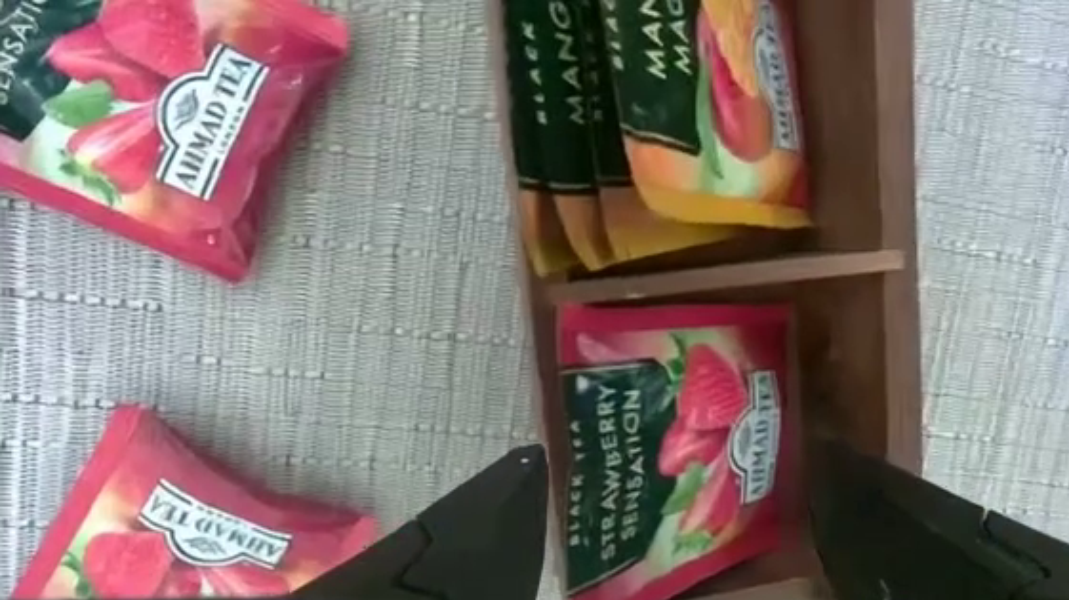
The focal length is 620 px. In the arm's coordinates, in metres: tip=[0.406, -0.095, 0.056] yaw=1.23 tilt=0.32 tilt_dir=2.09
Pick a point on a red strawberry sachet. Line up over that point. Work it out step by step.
Red strawberry sachet: pixel (665, 458)
Going straight down, the gripper lands at: (658, 443)
Gap right in the picture: about 0.001 m
Gap up in the picture: about -0.003 m
Picture right, in the arm's axes = (cos(yaw), sin(yaw)) = (cos(1.23), sin(1.23)) = (0.334, 0.942)
Picture up, in the arm's axes = (-sin(yaw), cos(yaw)) = (-0.942, 0.334)
Move = gap right * picture right + gap up * picture up = 0.001 * (0.334, 0.942) + (-0.003) * (-0.942, 0.334) = (0.003, 0.000) m
New position = tip + move = (0.406, -0.095) + (0.003, 0.000) = (0.409, -0.095) m
Length of the move = sqrt(0.003^2 + 0.000^2) = 0.003 m
Already lined up (within 0.02 m)? 0.003 < 0.02, so yes
